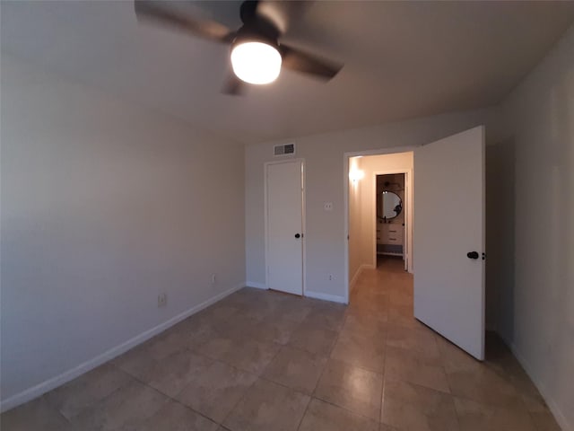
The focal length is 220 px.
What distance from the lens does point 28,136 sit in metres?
1.52

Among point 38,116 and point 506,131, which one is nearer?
point 38,116

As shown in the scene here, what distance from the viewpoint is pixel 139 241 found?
2.16 metres

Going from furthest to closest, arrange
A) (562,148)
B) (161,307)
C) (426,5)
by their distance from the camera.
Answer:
(161,307) > (562,148) > (426,5)

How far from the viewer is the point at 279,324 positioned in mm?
2492

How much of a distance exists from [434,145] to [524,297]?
4.96 feet

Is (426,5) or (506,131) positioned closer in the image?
(426,5)

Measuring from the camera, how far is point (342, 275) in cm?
300

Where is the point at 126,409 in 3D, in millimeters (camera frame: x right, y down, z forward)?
(-1066, 1293, 1465)

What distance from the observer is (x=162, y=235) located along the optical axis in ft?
7.80

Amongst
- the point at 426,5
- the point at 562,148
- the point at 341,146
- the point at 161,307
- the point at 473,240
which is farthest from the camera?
the point at 341,146

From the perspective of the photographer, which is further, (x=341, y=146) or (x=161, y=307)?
(x=341, y=146)

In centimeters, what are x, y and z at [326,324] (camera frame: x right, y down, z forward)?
(45, 123, 248)

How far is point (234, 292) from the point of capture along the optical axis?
339 cm

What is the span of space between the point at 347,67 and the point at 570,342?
7.22 feet

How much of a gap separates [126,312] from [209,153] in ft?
6.49

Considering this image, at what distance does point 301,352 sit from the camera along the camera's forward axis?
2.01 metres

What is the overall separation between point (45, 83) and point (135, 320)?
2064mm

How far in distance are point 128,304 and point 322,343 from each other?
74.5 inches

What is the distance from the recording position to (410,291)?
3.41 meters

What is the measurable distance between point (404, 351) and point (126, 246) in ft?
9.01

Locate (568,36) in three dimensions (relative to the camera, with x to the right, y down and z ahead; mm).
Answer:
(1642, -1045, 1285)

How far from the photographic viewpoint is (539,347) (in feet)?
5.19
